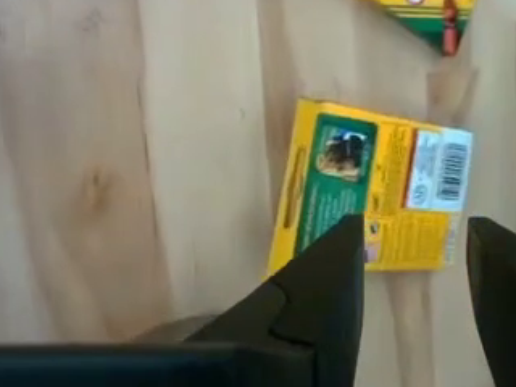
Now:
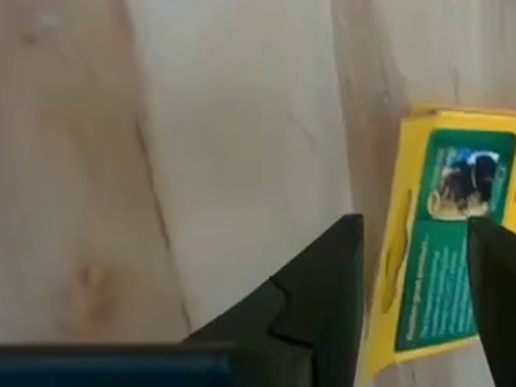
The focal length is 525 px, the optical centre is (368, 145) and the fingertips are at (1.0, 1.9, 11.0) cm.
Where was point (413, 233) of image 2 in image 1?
[307, 181]
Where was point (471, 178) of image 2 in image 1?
[346, 149]
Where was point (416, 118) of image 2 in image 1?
[307, 103]
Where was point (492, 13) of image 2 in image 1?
[362, 48]
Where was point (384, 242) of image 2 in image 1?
[285, 181]
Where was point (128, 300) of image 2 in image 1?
[119, 197]
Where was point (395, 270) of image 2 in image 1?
[294, 202]
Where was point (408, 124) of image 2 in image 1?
[302, 106]
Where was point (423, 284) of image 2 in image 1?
[312, 217]
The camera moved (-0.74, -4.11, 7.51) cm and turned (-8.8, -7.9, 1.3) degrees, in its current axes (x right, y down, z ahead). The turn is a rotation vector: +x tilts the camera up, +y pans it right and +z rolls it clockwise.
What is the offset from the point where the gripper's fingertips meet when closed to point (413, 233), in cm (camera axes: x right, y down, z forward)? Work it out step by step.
Same point in image 1: (307, 181)
Lens distortion: small
Without the rotation = (307, 181) rotated by (8.8, 7.9, -1.3) degrees = (380, 101)
Parallax in y = 101 - 233 = -132 px
Pixels from centre = 101 - 145 = -44 px
Depth = (focal length · move down - pixels from centre · move ahead) / parallax = (525 · (-4.11) - (-44) · 7.51) / (-132) = (-2157.75 - (-330.44)) / (-132) = -1827.31 / (-132) = 13.8 cm
Right of the camera = (x - centre x) · depth / focal length = (413 - 368) · 13.8 / 525 = 1.2 cm
Down from the camera = (y - centre y) · depth / focal length = (233 - 145) · 13.8 / 525 = 2.3 cm
From the fingertips = (right, down, depth) - fingertips = (1.2, 2.3, 13.8) - (1.0, 1.9, 11.0) = (0.2, 0.4, 2.8) cm
Between the fingers? no
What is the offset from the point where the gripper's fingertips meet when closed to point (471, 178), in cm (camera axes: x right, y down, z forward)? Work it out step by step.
Same point in image 1: (346, 149)
Lens distortion: small
Without the rotation = (346, 149) rotated by (8.8, 7.9, -1.3) degrees = (418, 67)
Parallax in y = 67 - 178 = -111 px
Pixels from centre = 67 - 145 = -78 px
Depth = (focal length · move down - pixels from centre · move ahead) / parallax = (525 · (-4.11) - (-78) · 7.51) / (-111) = (-2157.75 - (-585.78)) / (-111) = -1571.97 / (-111) = 14.2 cm
Right of the camera = (x - centre x) · depth / focal length = (471 - 368) · 14.2 / 525 = 2.8 cm
Down from the camera = (y - centre y) · depth / focal length = (178 - 145) · 14.2 / 525 = 0.9 cm
From the fingertips = (right, down, depth) - fingertips = (2.8, 0.9, 14.2) - (1.0, 1.9, 11.0) = (1.8, -1.0, 3.2) cm
Between the fingers? no
